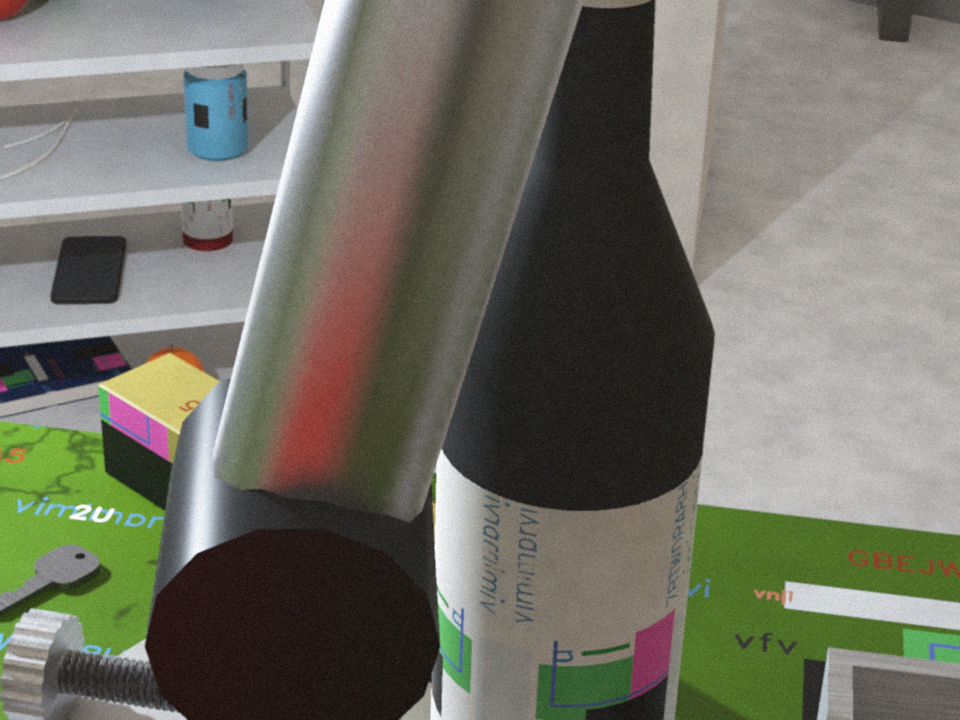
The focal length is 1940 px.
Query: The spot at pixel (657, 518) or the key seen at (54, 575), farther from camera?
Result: the key seen at (54, 575)
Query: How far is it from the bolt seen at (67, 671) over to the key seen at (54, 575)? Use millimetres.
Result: 87 mm
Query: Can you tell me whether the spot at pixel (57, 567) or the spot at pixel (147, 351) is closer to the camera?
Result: the spot at pixel (57, 567)
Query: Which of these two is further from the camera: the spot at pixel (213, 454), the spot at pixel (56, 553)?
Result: the spot at pixel (56, 553)
